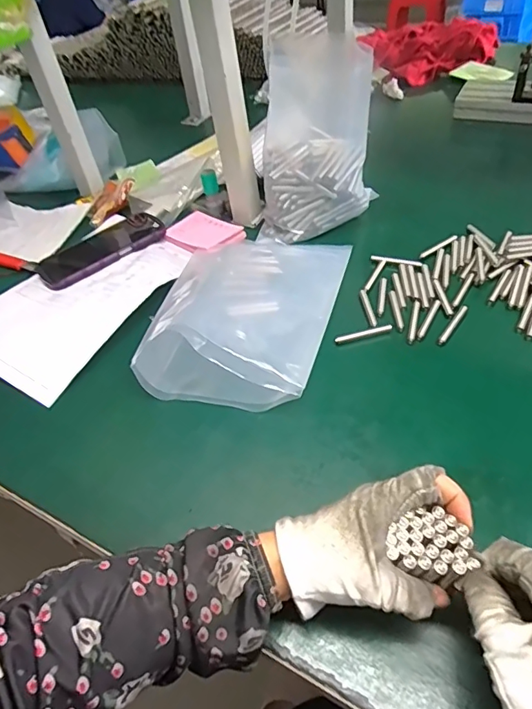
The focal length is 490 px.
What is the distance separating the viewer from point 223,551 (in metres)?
0.30

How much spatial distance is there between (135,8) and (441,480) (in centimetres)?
131.4

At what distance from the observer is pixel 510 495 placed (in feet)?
1.20

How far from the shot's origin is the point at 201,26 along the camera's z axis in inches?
19.99

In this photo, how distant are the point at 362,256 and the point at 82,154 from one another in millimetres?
500

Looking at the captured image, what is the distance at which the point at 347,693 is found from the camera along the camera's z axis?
0.29 m

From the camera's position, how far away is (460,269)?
55.3 centimetres

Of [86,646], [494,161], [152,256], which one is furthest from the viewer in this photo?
[494,161]

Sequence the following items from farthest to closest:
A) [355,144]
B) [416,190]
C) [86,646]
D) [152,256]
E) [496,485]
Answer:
[416,190] > [152,256] > [355,144] > [496,485] > [86,646]

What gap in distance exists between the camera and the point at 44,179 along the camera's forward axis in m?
0.80

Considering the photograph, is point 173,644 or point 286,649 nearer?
point 173,644

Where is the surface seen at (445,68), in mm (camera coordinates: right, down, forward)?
(359, -574, 986)

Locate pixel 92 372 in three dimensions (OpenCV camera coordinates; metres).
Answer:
(-0.179, 0.019, 0.505)

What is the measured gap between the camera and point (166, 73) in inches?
50.27

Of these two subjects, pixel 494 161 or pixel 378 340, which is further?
pixel 494 161

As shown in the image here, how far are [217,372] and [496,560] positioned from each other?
29.3 centimetres

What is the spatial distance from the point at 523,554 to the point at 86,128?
839mm

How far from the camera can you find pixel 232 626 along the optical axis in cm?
28.5

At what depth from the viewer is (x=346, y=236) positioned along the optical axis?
2.069ft

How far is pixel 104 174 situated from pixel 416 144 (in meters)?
0.55

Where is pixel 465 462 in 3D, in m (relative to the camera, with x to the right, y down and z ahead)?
(0.158, 0.086, 0.391)

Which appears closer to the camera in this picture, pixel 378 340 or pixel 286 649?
pixel 286 649

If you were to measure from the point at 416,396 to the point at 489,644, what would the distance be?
22.7 centimetres
